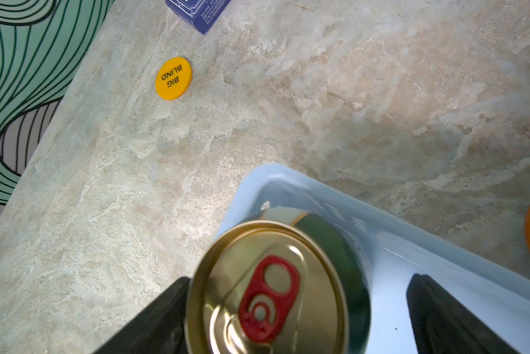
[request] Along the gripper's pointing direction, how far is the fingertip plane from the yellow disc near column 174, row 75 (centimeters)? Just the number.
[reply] 24.4
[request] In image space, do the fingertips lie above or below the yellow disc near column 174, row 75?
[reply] below
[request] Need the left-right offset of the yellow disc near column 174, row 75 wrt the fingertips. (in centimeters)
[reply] left 15.2
